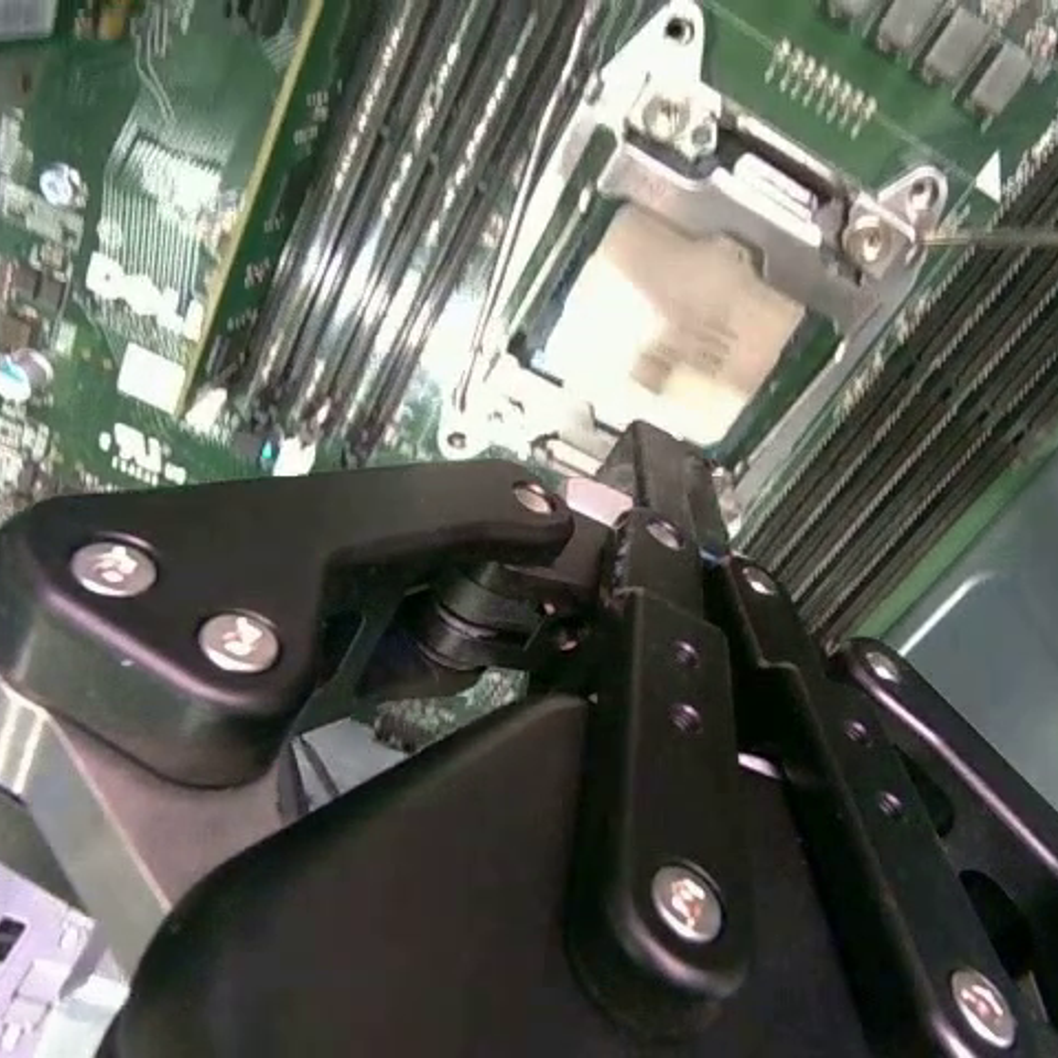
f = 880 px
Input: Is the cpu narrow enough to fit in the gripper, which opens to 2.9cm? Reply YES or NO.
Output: NO
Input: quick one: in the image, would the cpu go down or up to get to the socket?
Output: Up
